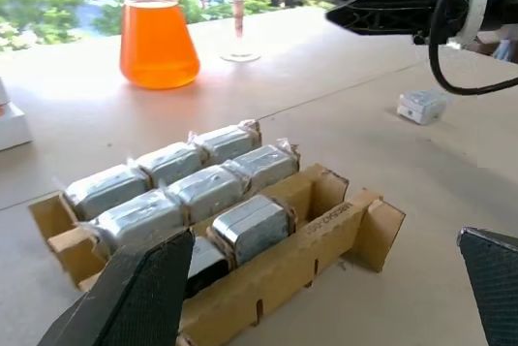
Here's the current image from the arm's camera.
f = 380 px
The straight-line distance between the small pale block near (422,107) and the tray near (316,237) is 27.5 cm.
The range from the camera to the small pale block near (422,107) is 42.5 cm.
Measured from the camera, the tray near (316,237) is 22.4 cm away.
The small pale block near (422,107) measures 5.3 cm across.
